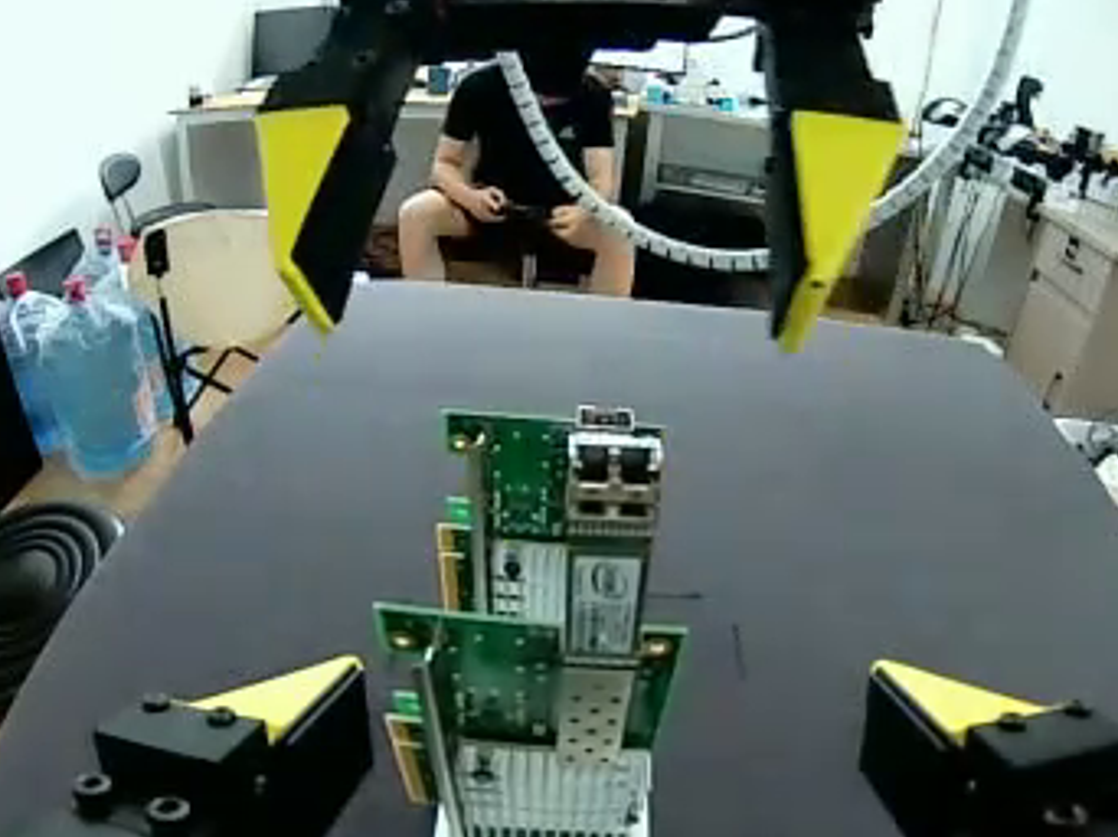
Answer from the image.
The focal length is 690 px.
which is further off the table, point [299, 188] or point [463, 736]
point [299, 188]

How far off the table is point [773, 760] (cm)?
0.0 cm

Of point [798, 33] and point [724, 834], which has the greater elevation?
point [798, 33]

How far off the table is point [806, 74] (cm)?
25.3 cm

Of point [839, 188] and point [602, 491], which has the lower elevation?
point [602, 491]

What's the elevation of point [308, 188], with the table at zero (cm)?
22.1 cm

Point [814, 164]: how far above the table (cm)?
23.5 cm

